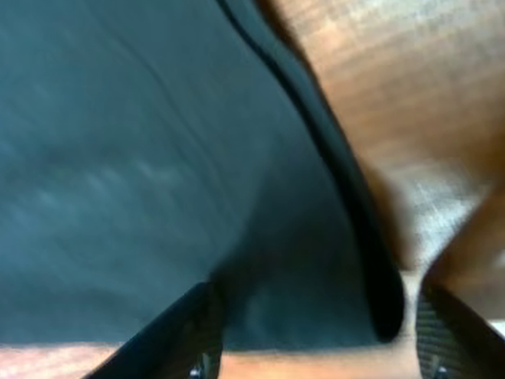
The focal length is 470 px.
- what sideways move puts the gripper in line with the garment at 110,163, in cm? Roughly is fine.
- Just about 5 cm to the left.
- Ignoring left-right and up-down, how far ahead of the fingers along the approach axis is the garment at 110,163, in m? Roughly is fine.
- That'd be 0.02 m.
